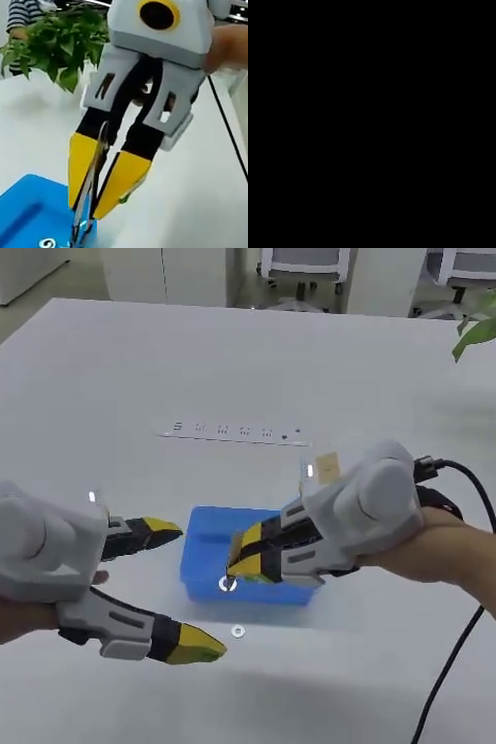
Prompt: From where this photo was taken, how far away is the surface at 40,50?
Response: 61.2 centimeters

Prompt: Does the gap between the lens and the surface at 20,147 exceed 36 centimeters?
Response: yes

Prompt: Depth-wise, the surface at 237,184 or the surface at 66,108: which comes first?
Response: the surface at 237,184

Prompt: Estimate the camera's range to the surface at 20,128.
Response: 55.5 centimeters

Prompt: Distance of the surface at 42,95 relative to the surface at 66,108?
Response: 19.6 centimeters

